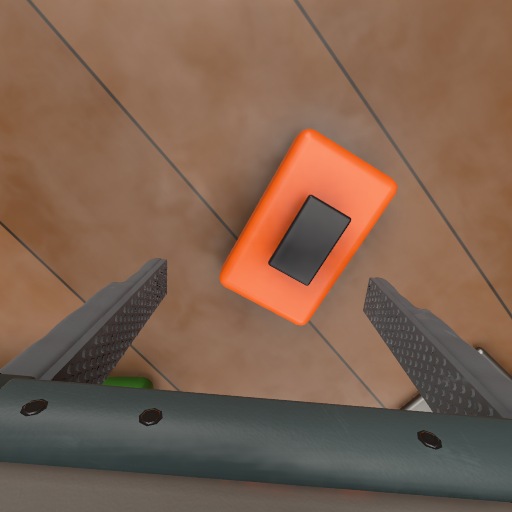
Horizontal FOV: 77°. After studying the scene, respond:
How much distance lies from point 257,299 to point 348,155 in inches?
4.76

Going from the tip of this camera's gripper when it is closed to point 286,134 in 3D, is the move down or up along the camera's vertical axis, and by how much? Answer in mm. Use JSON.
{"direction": "up", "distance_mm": 111}

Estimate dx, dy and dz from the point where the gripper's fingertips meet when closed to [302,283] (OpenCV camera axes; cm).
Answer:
(2.5, 0.0, 1.4)

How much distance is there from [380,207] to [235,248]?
107mm

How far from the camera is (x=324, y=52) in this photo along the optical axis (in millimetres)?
227

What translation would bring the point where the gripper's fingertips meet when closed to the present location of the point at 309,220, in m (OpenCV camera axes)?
(0.028, -0.042, 0.001)

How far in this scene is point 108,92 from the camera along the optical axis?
23.5 centimetres

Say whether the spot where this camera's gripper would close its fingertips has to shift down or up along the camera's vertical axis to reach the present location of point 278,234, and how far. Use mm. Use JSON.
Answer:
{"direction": "up", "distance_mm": 34}

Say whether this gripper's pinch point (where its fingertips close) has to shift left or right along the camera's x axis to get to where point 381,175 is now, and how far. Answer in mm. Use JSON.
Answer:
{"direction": "right", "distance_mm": 79}

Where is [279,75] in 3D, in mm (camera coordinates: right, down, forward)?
(17, -130, 231)

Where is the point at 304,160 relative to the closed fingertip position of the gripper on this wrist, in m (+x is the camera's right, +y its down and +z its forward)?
(0.025, -0.083, 0.007)

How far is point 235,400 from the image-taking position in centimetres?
7.3

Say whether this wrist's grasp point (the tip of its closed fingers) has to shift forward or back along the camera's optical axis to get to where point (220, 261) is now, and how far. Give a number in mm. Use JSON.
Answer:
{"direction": "forward", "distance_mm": 63}

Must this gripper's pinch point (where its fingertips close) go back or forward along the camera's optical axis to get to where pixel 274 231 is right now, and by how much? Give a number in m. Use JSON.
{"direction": "forward", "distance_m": 0.021}

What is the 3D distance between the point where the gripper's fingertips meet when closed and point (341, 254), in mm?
64

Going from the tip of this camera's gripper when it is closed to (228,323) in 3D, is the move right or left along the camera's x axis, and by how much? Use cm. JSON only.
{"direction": "left", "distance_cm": 3.2}

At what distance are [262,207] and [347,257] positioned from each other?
0.236 feet

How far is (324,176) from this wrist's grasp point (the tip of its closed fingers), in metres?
0.084

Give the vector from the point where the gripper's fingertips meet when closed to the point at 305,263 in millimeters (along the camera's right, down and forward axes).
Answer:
(26, -14, 9)

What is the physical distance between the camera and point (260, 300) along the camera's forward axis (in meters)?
0.243
